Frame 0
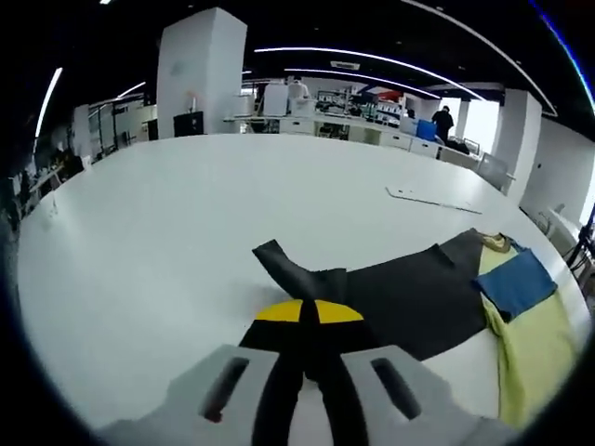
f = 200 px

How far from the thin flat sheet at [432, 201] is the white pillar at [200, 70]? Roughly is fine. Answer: roughly 268 centimeters
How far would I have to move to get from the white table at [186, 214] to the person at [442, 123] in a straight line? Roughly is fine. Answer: roughly 524 centimeters
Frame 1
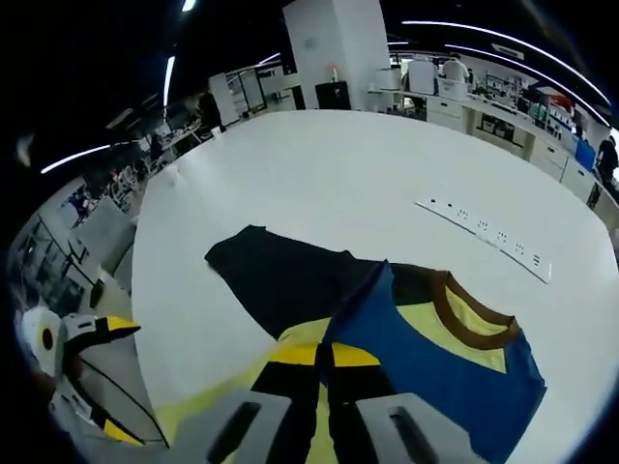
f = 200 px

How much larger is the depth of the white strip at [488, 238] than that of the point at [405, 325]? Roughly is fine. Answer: Depth difference is 6 centimeters.
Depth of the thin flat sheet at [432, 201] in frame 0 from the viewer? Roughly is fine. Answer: Around 38 centimeters.
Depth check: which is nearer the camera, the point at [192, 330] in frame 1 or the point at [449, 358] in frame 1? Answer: the point at [449, 358] in frame 1
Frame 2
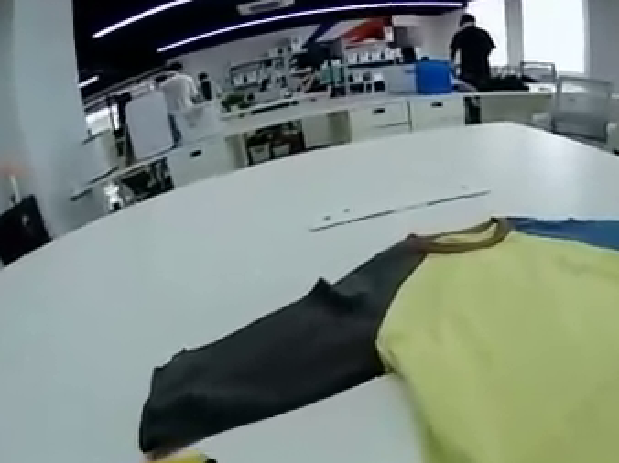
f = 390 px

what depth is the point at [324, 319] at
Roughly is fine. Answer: Close to 36 centimeters.
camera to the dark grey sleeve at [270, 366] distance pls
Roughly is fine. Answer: The camera is 31 centimeters from the dark grey sleeve at [270, 366].
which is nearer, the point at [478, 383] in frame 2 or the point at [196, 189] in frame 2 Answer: Pretty sure it's the point at [478, 383] in frame 2.
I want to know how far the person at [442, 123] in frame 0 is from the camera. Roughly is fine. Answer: I'd say 345 centimeters.
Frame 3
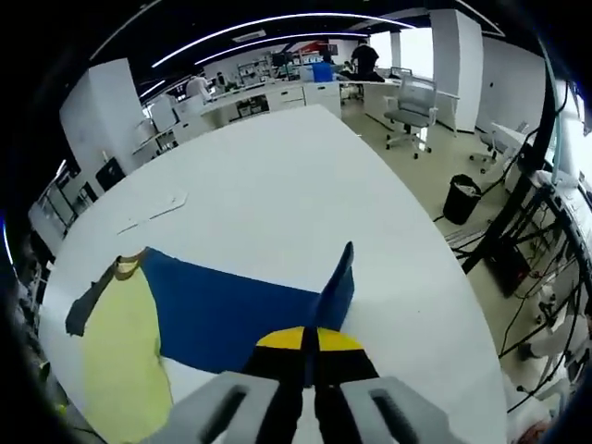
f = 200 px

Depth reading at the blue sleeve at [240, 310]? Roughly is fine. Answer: The blue sleeve at [240, 310] sits about 21 centimeters away.
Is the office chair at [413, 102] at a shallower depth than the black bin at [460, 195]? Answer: No.
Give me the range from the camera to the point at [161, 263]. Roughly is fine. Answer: Somewhere near 28 centimeters.
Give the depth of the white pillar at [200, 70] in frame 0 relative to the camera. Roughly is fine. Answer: Around 162 centimeters.
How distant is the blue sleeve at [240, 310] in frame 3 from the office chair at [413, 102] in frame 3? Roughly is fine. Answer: Just about 263 centimeters.
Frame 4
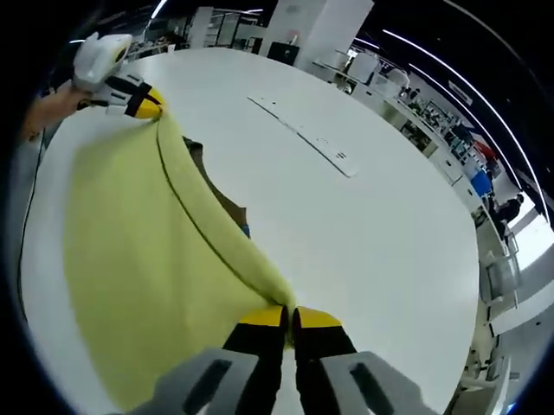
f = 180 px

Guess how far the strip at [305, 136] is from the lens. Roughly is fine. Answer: I'd say 30 centimeters.
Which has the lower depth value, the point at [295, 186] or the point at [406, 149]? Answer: The nearer one is the point at [295, 186].
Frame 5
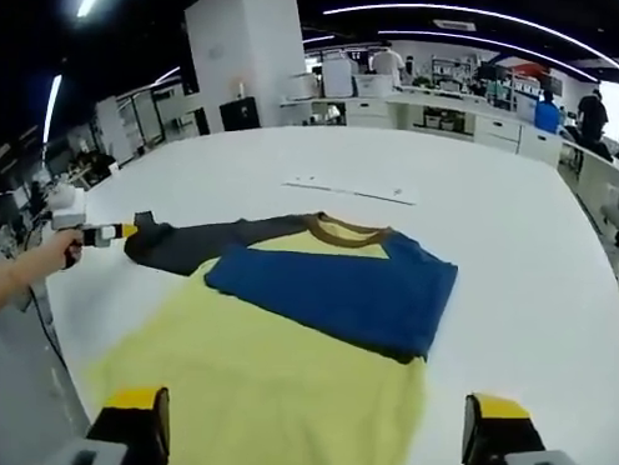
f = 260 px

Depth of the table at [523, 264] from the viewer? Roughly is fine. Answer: 30 centimeters from the camera.
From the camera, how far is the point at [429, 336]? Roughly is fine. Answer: 23 centimeters.
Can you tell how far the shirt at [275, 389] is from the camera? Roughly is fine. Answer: About 21 centimeters.
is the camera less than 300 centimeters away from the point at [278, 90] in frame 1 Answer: No.
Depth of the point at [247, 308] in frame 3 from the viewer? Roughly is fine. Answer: 21 centimeters.
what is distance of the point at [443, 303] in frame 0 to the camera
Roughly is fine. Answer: The camera is 16 centimeters from the point at [443, 303] in frame 0.
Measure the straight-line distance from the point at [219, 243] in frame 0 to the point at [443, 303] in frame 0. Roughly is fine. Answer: It comes to 27 centimeters.
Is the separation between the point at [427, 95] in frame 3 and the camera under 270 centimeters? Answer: Yes.
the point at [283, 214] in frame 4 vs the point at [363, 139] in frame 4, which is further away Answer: The point at [363, 139] in frame 4, it's more distant.
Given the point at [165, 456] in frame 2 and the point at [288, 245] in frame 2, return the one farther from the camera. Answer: The point at [288, 245] in frame 2 is the more distant one.
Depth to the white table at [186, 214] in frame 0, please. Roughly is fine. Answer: It's 28 centimeters away.
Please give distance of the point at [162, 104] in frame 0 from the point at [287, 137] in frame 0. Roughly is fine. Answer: About 242 centimeters apart.
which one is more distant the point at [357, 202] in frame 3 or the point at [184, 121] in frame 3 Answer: The point at [184, 121] in frame 3 is the farther one.
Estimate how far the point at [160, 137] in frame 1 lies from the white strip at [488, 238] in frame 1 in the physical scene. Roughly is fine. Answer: Estimated: 577 centimeters.
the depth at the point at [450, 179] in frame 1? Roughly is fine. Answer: 38 centimeters from the camera.
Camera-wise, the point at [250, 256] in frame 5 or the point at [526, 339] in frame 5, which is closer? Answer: The point at [526, 339] in frame 5 is the nearer one.
